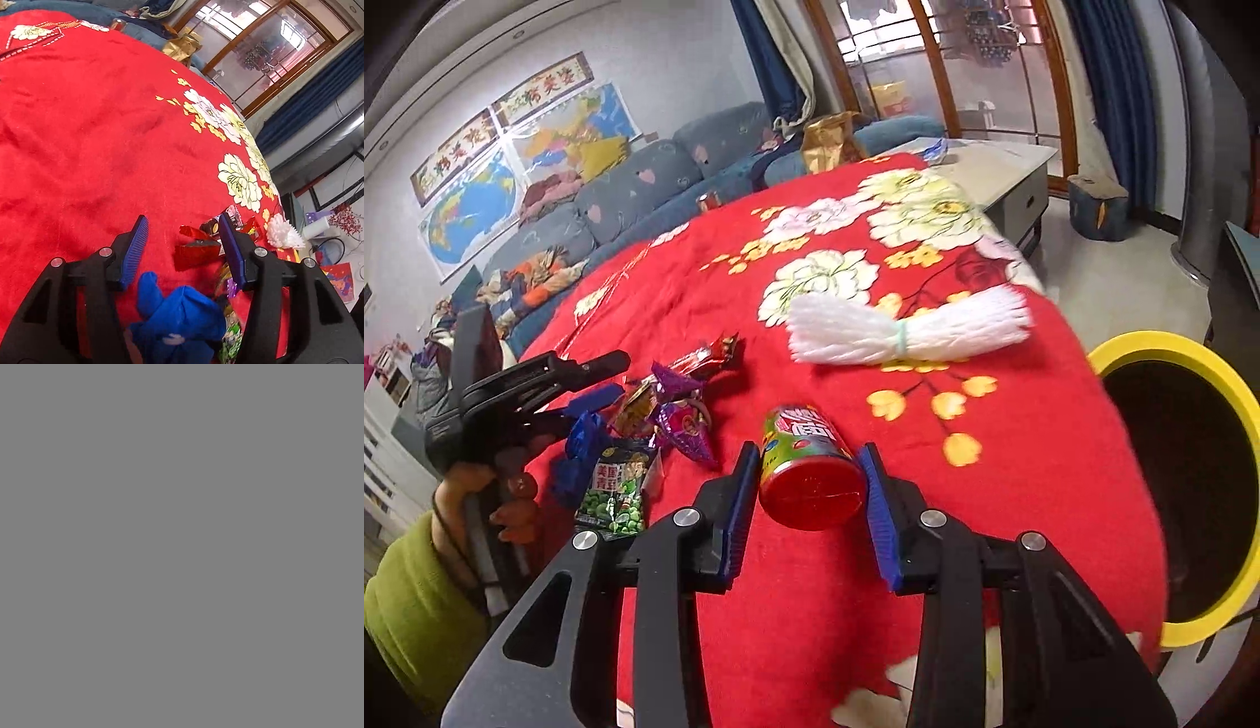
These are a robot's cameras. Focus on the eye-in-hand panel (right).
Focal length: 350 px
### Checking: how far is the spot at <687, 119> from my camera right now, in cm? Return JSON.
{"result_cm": 230.5}

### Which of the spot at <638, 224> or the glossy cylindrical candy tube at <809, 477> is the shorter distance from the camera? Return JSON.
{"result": "glossy cylindrical candy tube at <809, 477>"}

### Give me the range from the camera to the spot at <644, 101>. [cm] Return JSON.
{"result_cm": 198.6}

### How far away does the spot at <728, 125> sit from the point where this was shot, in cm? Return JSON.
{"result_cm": 227.0}

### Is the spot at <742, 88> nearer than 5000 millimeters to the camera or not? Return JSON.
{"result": true}

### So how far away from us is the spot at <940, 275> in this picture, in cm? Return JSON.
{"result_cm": 24.0}

